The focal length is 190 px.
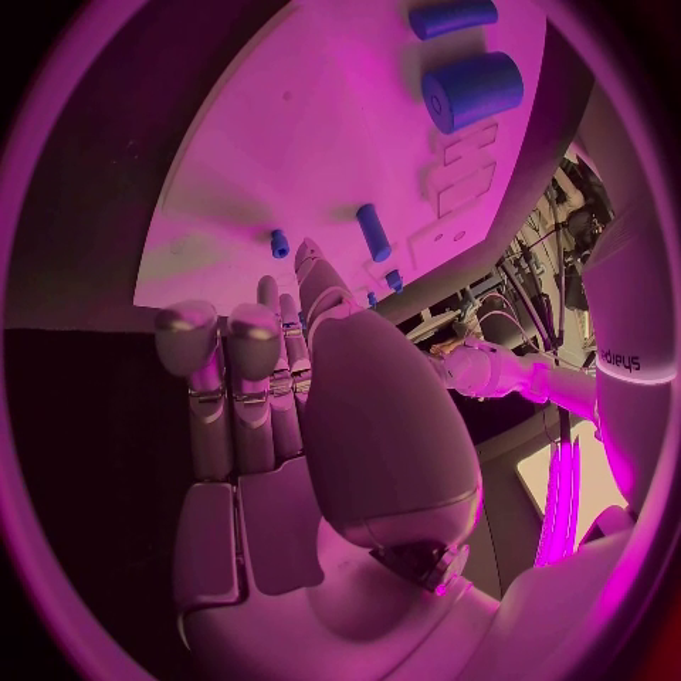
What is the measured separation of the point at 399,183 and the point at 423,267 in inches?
8.27

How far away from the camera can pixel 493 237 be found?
0.310m

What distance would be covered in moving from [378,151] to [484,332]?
5.651 ft

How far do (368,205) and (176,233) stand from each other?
15.3cm

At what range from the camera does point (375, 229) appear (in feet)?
0.441

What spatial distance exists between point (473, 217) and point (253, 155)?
0.284m

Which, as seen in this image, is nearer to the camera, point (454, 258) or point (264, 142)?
point (264, 142)

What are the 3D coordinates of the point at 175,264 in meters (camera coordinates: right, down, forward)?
(-0.130, -0.049, 0.118)

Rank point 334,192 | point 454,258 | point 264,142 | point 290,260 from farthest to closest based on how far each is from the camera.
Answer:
point 454,258 > point 290,260 > point 334,192 > point 264,142

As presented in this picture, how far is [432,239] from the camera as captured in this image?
9.08 inches

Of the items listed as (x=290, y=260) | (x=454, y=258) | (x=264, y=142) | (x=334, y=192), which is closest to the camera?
(x=264, y=142)

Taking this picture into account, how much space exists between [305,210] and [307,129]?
5.6 cm

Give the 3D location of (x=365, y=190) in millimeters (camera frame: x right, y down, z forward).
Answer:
(24, -98, 138)

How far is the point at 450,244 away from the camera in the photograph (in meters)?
0.267

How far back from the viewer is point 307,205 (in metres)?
0.132

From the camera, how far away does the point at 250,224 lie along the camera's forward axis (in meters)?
0.126

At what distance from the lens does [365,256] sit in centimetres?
22.6

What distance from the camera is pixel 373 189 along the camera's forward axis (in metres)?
0.139

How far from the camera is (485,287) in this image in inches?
48.88

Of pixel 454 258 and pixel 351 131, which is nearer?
pixel 351 131

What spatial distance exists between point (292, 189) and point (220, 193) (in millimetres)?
49

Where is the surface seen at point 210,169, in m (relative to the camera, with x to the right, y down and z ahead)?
(-0.071, -0.078, 0.078)

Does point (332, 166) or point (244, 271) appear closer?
point (332, 166)
